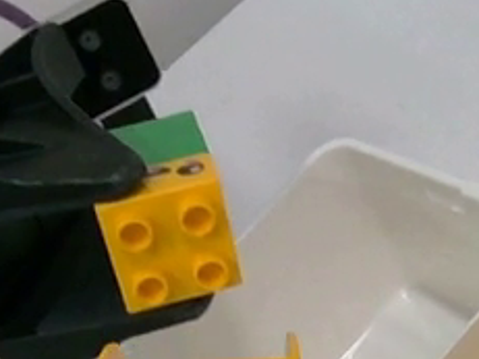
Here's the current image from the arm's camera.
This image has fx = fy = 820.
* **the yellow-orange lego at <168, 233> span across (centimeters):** 3.0
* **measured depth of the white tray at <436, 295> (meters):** 0.391
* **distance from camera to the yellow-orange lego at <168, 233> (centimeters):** 20.2
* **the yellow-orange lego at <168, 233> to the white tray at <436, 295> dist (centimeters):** 22.0
